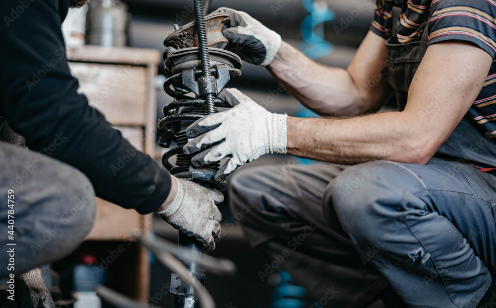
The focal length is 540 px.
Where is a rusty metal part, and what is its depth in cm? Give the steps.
Location: (192, 37)
Edges: (163, 43), (228, 22)
Apparent size = sqrt((228 - 163)^2 + (43 - 22)^2) = 68 px
True size: about 13.5 cm
Distance = focal length * true size / apparent size = 540 * 13.5 / 68 = 107.2 cm
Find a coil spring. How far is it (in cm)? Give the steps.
Location: (182, 121)
Edges: (179, 177), (195, 70)
Apparent size = sqrt((195 - 179)^2 + (177 - 70)^2) = 108 px
True size: about 21.0 cm
Distance = focal length * true size / apparent size = 540 * 21.0 / 108 = 105.0 cm
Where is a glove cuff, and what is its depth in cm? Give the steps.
Location: (174, 202)
Edges: (167, 220), (181, 181)
Apparent size = sqrt((181 - 167)^2 + (220 - 181)^2) = 41 px
True size: about 7.4 cm
Distance = focal length * true size / apparent size = 540 * 7.4 / 41 = 97.5 cm
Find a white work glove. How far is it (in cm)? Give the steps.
Location: (236, 133)
Edges: (183, 148), (285, 120)
Apparent size = sqrt((285 - 183)^2 + (148 - 120)^2) = 106 px
True size: about 20.5 cm
Distance = focal length * true size / apparent size = 540 * 20.5 / 106 = 104.4 cm
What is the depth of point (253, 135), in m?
1.061
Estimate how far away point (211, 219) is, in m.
1.020
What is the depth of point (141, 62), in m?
1.477
